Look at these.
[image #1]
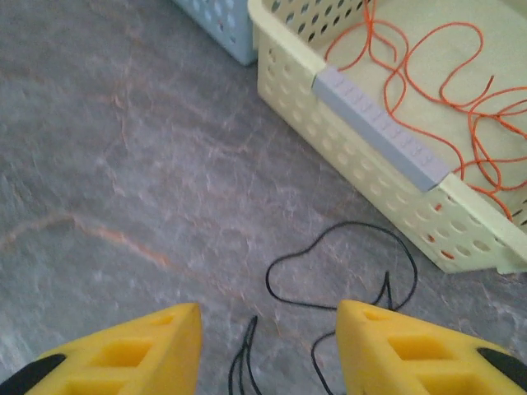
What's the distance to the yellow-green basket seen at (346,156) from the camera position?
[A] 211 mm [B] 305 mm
A
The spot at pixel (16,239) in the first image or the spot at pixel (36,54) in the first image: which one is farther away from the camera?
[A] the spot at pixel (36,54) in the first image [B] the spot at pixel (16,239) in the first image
A
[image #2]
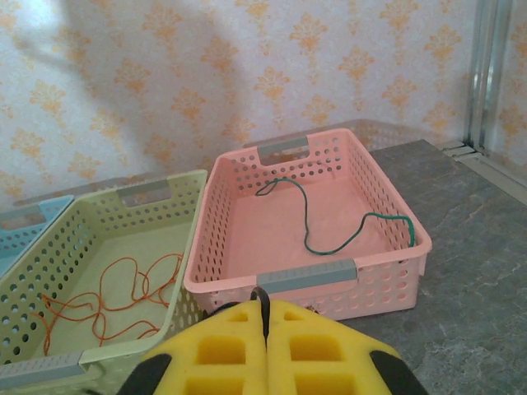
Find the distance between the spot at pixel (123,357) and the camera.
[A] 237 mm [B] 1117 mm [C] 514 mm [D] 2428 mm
A
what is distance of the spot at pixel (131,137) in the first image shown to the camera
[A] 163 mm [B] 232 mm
B
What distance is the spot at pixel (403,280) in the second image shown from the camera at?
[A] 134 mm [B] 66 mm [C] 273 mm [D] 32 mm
C
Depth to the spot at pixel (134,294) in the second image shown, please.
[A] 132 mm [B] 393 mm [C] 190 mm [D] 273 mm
B
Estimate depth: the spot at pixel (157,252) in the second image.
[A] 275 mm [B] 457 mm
B
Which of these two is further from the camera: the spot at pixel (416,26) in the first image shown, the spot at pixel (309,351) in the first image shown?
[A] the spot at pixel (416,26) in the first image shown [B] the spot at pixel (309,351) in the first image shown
A
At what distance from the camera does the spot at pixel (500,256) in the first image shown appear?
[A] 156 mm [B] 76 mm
A
